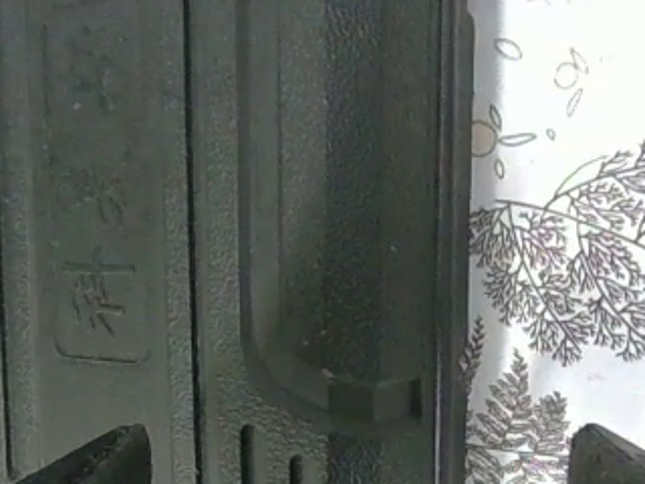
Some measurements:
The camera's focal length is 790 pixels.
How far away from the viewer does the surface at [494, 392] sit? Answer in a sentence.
In this image, the depth of the surface at [494, 392] is roughly 20 cm.
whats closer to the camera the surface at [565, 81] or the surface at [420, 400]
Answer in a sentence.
Looking at the surface at [565, 81] and the surface at [420, 400], what sits nearer the lens is the surface at [420, 400].
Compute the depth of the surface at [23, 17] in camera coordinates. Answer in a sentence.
The camera sees the surface at [23, 17] at a depth of 19 cm.
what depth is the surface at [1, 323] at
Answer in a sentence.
The depth of the surface at [1, 323] is 19 cm.
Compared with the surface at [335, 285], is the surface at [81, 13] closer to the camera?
Nope
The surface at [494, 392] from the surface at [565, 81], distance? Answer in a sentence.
The direct distance between the surface at [494, 392] and the surface at [565, 81] works out to 8 cm.
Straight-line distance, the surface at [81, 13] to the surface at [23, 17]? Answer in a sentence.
The segment joining the surface at [81, 13] and the surface at [23, 17] has a length of 2 cm.
